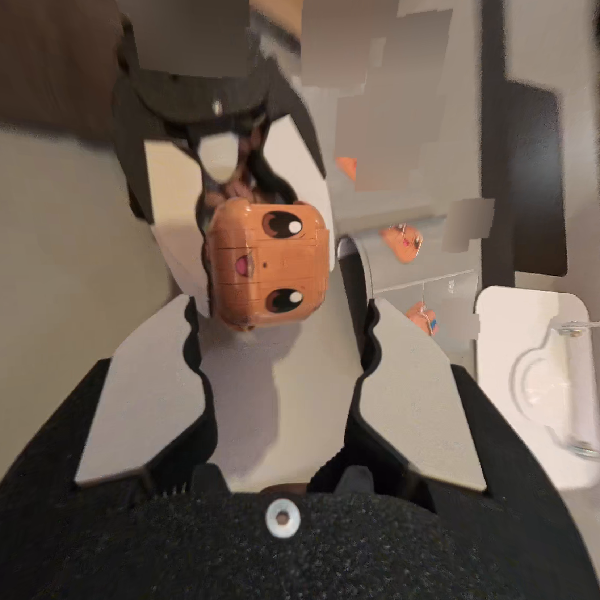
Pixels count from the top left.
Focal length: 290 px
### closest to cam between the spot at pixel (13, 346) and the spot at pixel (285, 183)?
the spot at pixel (285, 183)

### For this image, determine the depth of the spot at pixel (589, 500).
around 35.1 centimetres

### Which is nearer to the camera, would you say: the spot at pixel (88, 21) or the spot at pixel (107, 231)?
the spot at pixel (88, 21)

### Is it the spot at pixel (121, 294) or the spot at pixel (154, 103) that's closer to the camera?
the spot at pixel (154, 103)

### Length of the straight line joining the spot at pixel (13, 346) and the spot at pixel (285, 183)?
around 25.4 centimetres

